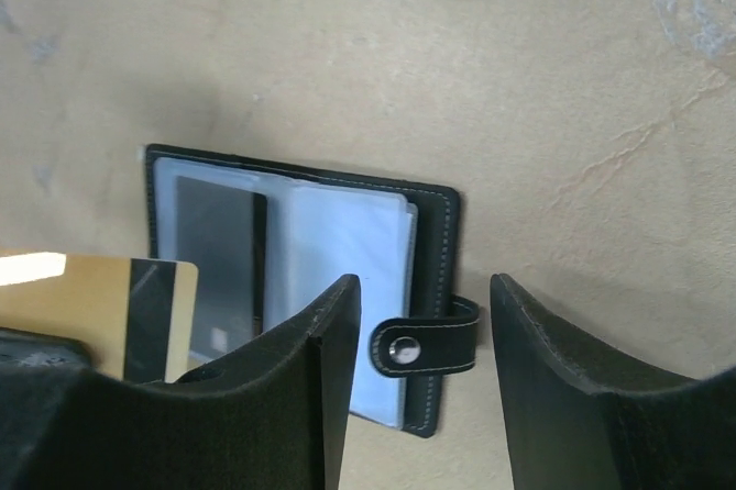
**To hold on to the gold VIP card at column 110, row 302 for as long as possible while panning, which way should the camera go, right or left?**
left

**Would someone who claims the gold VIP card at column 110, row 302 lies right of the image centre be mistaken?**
yes

